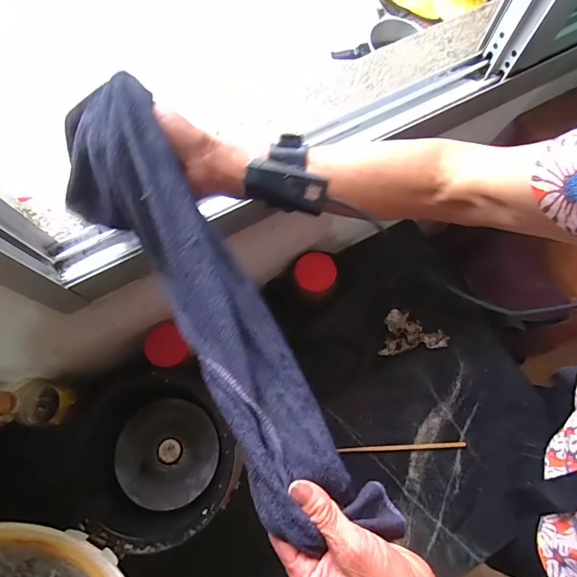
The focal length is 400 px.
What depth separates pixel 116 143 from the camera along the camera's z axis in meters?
0.35

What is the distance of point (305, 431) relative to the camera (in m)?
0.33

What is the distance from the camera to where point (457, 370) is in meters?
0.78

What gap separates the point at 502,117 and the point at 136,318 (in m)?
0.67

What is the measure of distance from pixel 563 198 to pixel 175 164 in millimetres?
293

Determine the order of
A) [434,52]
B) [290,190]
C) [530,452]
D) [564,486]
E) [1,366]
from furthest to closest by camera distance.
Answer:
1. [530,452]
2. [434,52]
3. [1,366]
4. [564,486]
5. [290,190]

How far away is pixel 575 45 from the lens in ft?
1.85

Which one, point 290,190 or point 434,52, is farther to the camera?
point 434,52

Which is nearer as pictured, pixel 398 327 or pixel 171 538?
pixel 171 538

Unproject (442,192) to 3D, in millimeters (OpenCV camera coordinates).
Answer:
(129, -80, 335)

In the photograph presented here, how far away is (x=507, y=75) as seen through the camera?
54.8cm

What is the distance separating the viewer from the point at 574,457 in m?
0.41

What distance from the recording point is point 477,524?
70.5 cm

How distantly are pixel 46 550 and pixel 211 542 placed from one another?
0.40m

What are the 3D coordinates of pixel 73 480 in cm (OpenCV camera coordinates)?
(-44.2, 39.6, 82.6)

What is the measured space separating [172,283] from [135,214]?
0.241 feet

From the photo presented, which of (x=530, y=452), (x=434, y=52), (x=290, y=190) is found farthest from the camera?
(x=530, y=452)

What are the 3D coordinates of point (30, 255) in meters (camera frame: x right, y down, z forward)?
(-0.264, -0.034, 0.411)

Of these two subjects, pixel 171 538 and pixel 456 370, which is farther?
pixel 456 370

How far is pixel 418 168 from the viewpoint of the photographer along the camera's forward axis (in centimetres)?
34.1

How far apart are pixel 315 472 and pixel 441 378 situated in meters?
0.55

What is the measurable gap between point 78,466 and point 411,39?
3.337ft

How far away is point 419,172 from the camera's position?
34.0cm
